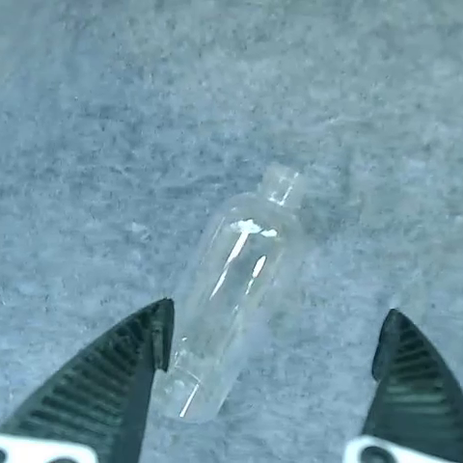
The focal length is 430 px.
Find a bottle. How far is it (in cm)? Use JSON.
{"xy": [243, 245], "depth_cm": 20.1}
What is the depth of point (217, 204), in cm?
20.4
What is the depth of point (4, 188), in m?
0.240
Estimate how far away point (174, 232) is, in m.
0.211
